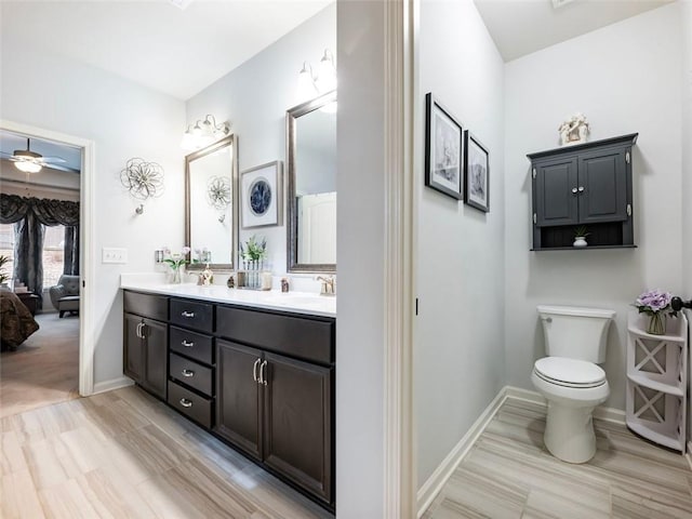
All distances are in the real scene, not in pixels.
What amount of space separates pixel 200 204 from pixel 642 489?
3.42 m

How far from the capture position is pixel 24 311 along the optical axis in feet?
12.6

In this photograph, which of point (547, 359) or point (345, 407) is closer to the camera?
point (345, 407)

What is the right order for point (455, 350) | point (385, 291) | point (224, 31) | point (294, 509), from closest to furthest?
1. point (385, 291)
2. point (294, 509)
3. point (455, 350)
4. point (224, 31)

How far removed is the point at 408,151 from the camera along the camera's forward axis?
96 centimetres

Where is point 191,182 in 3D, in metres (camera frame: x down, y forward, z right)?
(-0.73, 2.97, -1.46)

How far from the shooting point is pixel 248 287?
234 centimetres

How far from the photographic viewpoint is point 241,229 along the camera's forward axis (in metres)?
2.50

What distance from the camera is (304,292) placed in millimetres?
2033

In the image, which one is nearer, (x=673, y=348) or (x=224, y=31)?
(x=673, y=348)

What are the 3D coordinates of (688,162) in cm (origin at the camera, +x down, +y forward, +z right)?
(-50, 161, 176)

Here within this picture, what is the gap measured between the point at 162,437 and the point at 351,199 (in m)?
1.82

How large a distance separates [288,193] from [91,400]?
7.06 feet

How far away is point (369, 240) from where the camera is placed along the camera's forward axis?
981 millimetres

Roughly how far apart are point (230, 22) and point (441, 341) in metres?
2.38

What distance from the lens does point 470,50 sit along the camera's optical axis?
5.72 feet

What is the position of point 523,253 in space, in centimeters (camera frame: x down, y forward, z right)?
(-4, 228, 130)

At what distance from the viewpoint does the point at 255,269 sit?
7.57 ft

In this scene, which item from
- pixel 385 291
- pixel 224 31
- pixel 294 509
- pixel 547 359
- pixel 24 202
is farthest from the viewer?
pixel 24 202

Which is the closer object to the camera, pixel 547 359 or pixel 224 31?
pixel 547 359

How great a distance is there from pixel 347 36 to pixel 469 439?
6.47 ft

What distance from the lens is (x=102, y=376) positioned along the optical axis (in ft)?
8.27

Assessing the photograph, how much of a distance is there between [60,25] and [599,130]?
3.61m
